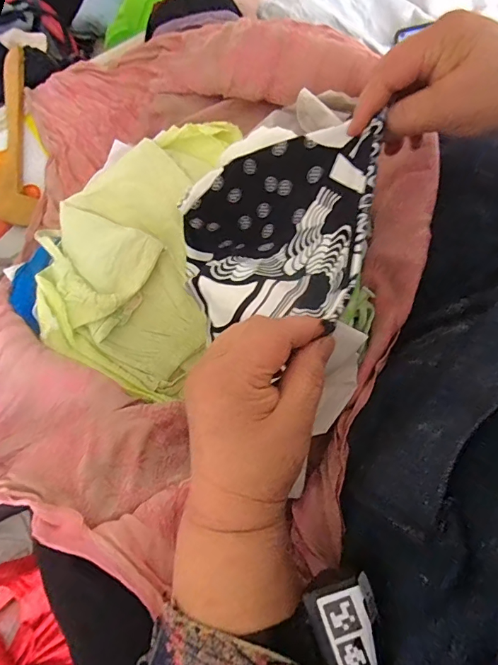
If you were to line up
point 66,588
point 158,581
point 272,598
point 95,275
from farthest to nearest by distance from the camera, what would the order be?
1. point 95,275
2. point 66,588
3. point 158,581
4. point 272,598

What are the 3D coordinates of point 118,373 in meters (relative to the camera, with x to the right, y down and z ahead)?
(-0.122, 0.039, 0.386)

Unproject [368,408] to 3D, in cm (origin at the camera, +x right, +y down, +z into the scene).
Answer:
(9.2, 5.9, 31.6)

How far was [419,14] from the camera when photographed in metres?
0.517

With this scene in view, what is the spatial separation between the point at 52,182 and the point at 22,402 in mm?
317

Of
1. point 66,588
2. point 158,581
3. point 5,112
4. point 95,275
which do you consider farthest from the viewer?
point 5,112

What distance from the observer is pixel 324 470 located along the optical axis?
0.303 metres

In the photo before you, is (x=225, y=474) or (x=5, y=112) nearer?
(x=225, y=474)

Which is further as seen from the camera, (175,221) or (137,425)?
(175,221)

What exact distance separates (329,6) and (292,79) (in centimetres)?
21.6

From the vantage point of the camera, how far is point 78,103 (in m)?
0.569

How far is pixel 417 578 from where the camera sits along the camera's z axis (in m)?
0.201

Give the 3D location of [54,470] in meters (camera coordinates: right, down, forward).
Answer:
(-0.145, 0.102, 0.306)

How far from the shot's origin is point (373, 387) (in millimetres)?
328

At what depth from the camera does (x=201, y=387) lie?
221mm

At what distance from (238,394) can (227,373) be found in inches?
0.49

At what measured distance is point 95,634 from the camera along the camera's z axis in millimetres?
311

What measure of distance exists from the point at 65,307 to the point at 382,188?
0.315 m

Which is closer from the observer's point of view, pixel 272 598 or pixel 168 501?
pixel 272 598

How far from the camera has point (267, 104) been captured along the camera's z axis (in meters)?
0.439

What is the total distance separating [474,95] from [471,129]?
0.078 ft

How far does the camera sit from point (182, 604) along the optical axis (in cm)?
21.7

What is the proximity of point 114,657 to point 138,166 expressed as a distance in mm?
424
